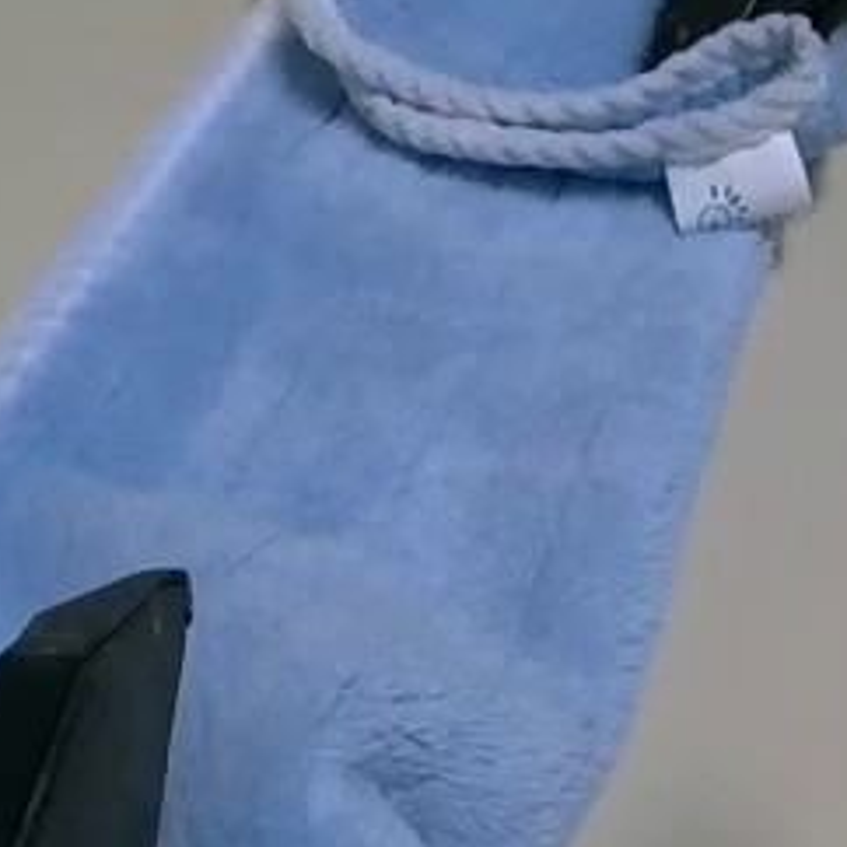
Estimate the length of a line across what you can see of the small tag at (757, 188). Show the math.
Real size ≈ 2.2 cm
Edge pixels: (675, 214), (805, 174)
Size in pixels = √((805 − 675)² + (214 − 174)²) = 136 px
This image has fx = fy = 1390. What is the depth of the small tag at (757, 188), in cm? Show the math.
Depth = focal length × real size / size in pixels = 1390 × 2.2 / 136 = 22.5 cm
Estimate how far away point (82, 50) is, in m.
0.281
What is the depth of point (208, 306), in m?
0.223
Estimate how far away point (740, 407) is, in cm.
21.6
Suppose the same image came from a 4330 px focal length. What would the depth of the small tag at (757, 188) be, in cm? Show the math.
Depth = focal length × real size / size in pixels = 4330 × 2.2 / 136 = 70.0 cm
